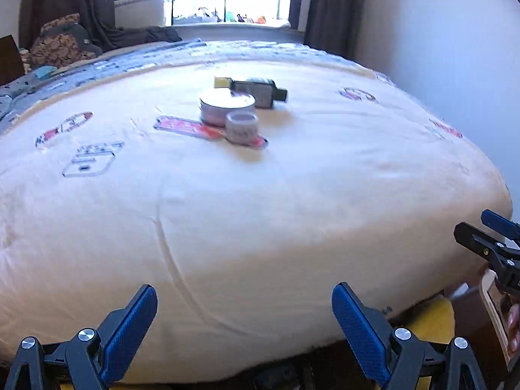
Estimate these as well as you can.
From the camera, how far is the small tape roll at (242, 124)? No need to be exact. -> That's 215 mm.
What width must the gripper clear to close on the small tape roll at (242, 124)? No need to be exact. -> It measures about 33 mm.
